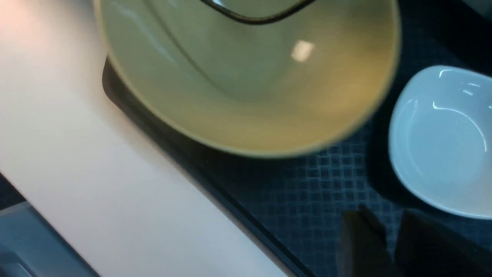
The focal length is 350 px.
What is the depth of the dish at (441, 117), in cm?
30.6
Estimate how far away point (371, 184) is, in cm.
32.3
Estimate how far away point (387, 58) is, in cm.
25.5
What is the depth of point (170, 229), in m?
0.310
